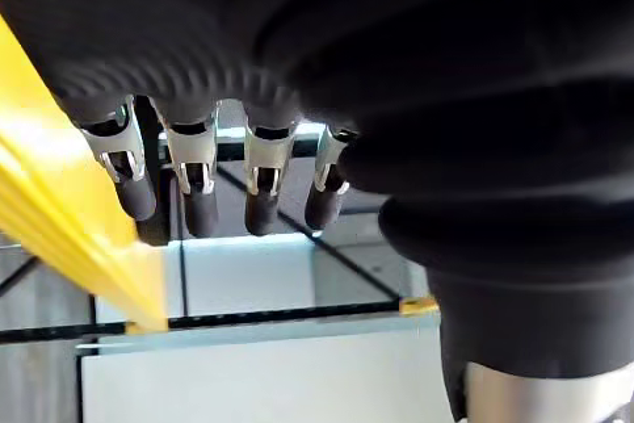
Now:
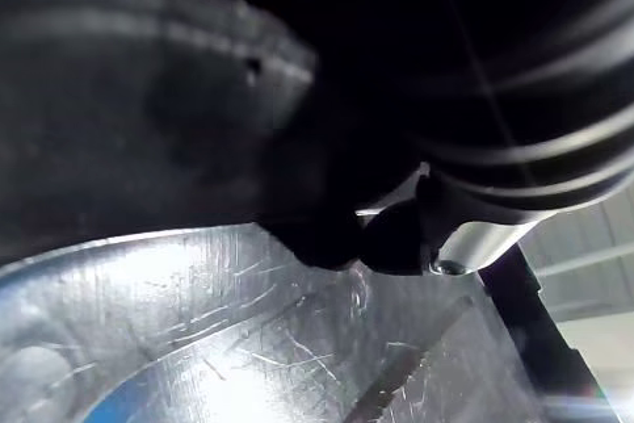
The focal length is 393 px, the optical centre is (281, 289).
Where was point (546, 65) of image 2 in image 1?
on the gripper
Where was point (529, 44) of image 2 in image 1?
on the gripper
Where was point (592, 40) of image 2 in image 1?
on the gripper
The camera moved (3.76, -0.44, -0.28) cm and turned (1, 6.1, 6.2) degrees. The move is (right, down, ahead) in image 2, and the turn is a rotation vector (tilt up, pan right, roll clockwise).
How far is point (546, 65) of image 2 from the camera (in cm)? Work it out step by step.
In image 1: it moves with the camera, so can't triangulate
Depth: about 6.2 cm
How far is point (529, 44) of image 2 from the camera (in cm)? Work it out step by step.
In image 1: it moves with the camera, so can't triangulate
Depth: about 5.8 cm
